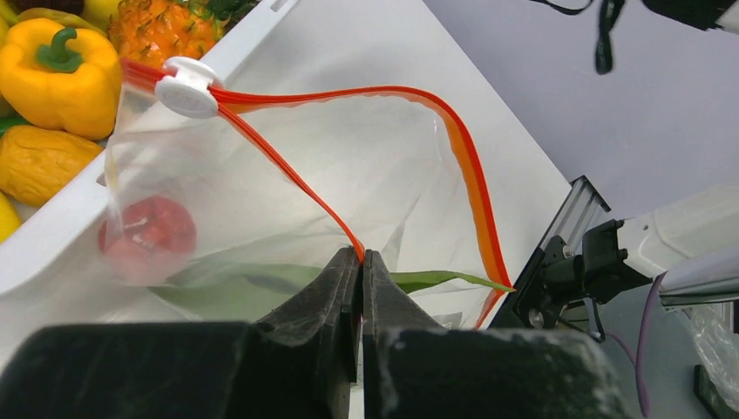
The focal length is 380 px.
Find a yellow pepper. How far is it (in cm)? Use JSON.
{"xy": [60, 65], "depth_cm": 26.6}
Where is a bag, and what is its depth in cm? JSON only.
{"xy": [362, 161], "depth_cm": 47.7}
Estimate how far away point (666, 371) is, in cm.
67.4
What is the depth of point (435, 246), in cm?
49.9
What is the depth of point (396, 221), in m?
0.48
